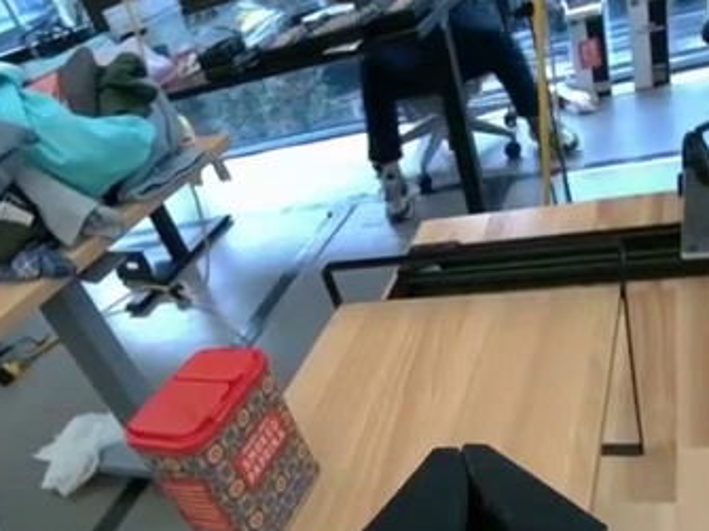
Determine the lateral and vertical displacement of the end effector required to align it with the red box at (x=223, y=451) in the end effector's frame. 8.3cm left, 8.2cm down
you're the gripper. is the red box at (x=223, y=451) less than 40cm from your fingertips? yes
